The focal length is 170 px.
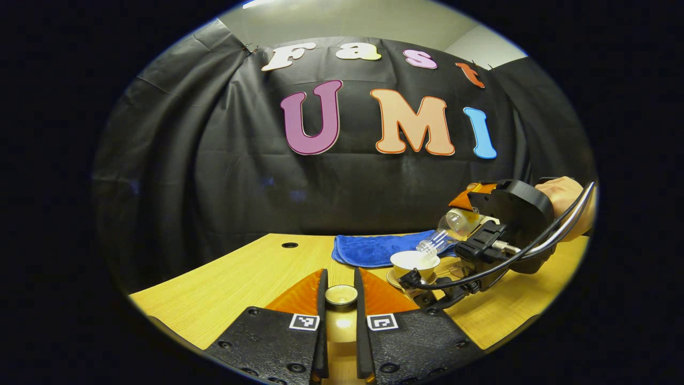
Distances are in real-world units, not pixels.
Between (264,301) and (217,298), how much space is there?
0.269 ft

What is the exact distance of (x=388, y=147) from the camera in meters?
0.569

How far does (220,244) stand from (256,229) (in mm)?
173

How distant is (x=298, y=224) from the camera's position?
64.4cm

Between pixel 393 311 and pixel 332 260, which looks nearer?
pixel 393 311

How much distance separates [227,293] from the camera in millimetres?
191

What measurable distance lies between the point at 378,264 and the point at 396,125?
1.746 feet

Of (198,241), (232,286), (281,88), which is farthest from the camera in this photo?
(281,88)

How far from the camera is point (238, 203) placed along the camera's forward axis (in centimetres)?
57.6

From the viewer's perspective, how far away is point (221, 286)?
0.677 ft

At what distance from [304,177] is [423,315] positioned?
60.7 centimetres

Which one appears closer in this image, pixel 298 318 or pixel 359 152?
pixel 298 318

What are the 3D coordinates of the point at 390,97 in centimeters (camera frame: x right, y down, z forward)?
(20.0, -45.3, 55.8)

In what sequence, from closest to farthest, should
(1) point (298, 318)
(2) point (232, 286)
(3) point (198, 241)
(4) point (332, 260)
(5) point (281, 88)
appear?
(1) point (298, 318) < (2) point (232, 286) < (4) point (332, 260) < (3) point (198, 241) < (5) point (281, 88)

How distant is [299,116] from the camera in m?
0.575

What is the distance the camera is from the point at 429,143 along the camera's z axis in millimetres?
570

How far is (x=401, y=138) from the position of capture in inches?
22.42

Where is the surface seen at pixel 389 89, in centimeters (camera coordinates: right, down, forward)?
(20.2, -50.8, 56.6)

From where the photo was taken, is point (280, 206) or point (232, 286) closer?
point (232, 286)

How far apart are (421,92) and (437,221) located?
64.3 centimetres

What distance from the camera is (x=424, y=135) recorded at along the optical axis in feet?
1.863

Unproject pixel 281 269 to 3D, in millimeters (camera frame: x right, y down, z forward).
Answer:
(-129, 179, 321)

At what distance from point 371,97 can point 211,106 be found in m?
0.678
